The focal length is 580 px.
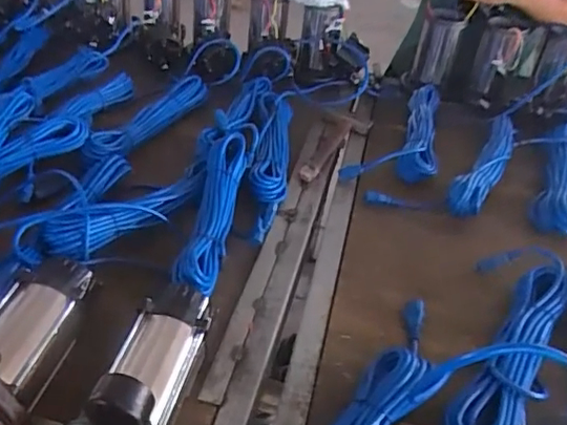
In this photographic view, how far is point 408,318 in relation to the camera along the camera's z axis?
793 millimetres

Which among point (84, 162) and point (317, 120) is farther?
point (317, 120)

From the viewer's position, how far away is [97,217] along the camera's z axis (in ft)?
2.686

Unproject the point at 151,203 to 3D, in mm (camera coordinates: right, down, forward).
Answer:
(-200, -14, 870)

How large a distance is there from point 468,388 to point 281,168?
1.619 feet

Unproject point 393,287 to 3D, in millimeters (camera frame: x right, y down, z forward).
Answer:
(161, 110, 880)

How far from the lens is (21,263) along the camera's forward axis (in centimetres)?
74.3

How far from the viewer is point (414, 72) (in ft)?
4.482

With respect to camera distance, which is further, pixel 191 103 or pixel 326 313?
pixel 191 103

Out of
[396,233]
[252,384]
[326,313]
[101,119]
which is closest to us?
[252,384]

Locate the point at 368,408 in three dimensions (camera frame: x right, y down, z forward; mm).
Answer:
(92, 216, 650)

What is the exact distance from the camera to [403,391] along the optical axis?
25.83 inches

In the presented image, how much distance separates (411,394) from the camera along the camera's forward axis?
0.654 m

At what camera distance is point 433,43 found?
4.213 ft

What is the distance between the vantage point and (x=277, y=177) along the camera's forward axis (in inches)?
38.98

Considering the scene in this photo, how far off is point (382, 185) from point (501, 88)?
1.292 ft

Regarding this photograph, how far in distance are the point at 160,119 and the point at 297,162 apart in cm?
30.7

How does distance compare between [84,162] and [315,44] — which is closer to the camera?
[84,162]

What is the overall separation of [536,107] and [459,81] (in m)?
0.173

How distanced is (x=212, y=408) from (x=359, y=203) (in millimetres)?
481

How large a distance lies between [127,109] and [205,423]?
2.310 feet

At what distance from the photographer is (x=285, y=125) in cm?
117.4

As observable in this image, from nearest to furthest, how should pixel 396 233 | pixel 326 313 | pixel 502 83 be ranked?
pixel 326 313
pixel 396 233
pixel 502 83
